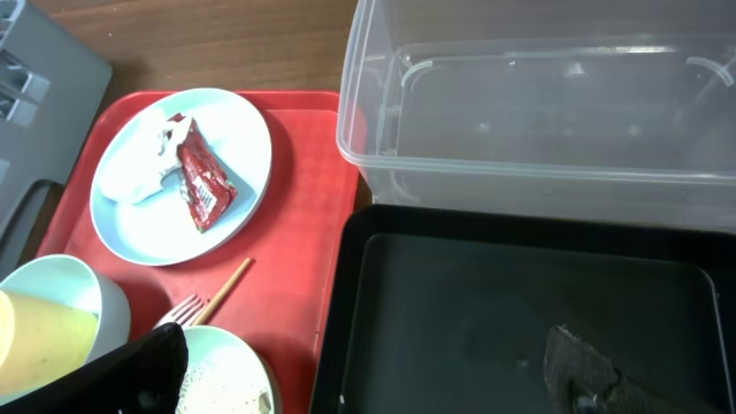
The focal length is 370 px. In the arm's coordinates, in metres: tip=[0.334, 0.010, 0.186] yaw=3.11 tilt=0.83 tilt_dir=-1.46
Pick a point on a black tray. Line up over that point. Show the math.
Black tray: at (458, 282)
Where the gripper would land: (405, 354)
Error right in the image ≈ 0.042 m
Error up in the image ≈ 0.051 m
Image right, in the arm's axes = (cos(yaw), sin(yaw)) = (cos(3.11), sin(3.11)) = (-1.000, 0.032)
Image up, in the arm's axes = (-sin(yaw), cos(yaw)) = (-0.032, -1.000)
Move = error right * image right + error up * image up = 0.042 * (-1.000, 0.032) + 0.051 * (-0.032, -1.000) = (-0.044, -0.050) m
Goal = tip + move = (0.334, 0.010) + (-0.044, -0.050) = (0.290, -0.040) m
Distance to move = sqrt((-0.044)^2 + (-0.050)^2) = 0.067 m
Lined up before the move (within 0.02 m)? 0.067 >= 0.02, so no
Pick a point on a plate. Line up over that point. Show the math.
Plate: at (146, 230)
Where the gripper would land: (405, 354)
Error right in the image ≈ -0.238 m
Error up in the image ≈ 0.107 m
Image right, in the arm's axes = (cos(yaw), sin(yaw)) = (cos(3.11), sin(3.11)) = (-1.000, 0.032)
Image up, in the arm's axes = (-sin(yaw), cos(yaw)) = (-0.032, -1.000)
Move = error right * image right + error up * image up = -0.238 * (-1.000, 0.032) + 0.107 * (-0.032, -1.000) = (0.235, -0.115) m
Goal = tip + move = (0.334, 0.010) + (0.235, -0.115) = (0.569, -0.105) m
Distance to move = sqrt(0.235^2 + (-0.115)^2) = 0.262 m
Lined up before the move (within 0.02 m)? 0.262 >= 0.02, so no
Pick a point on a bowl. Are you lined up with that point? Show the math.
Bowl: at (58, 280)
Where the gripper would land: (405, 354)
Error right in the image ≈ -0.293 m
Error up in the image ≈ 0.056 m
Image right, in the arm's axes = (cos(yaw), sin(yaw)) = (cos(3.11), sin(3.11)) = (-1.000, 0.032)
Image up, in the arm's axes = (-sin(yaw), cos(yaw)) = (-0.032, -1.000)
Move = error right * image right + error up * image up = -0.293 * (-1.000, 0.032) + 0.056 * (-0.032, -1.000) = (0.291, -0.065) m
Goal = tip + move = (0.334, 0.010) + (0.291, -0.065) = (0.625, -0.055) m
Distance to move = sqrt(0.291^2 + (-0.065)^2) = 0.298 m
Lined up (within 0.02 m)? 0.298 >= 0.02, so no
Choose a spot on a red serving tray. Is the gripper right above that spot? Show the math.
Red serving tray: at (271, 312)
Where the gripper would land: (405, 354)
Error right in the image ≈ -0.107 m
Error up in the image ≈ 0.032 m
Image right, in the arm's axes = (cos(yaw), sin(yaw)) = (cos(3.11), sin(3.11)) = (-1.000, 0.032)
Image up, in the arm's axes = (-sin(yaw), cos(yaw)) = (-0.032, -1.000)
Move = error right * image right + error up * image up = -0.107 * (-1.000, 0.032) + 0.032 * (-0.032, -1.000) = (0.106, -0.035) m
Goal = tip + move = (0.334, 0.010) + (0.106, -0.035) = (0.440, -0.025) m
Distance to move = sqrt(0.106^2 + (-0.035)^2) = 0.112 m
Lined up (within 0.02 m)? 0.112 >= 0.02, so no
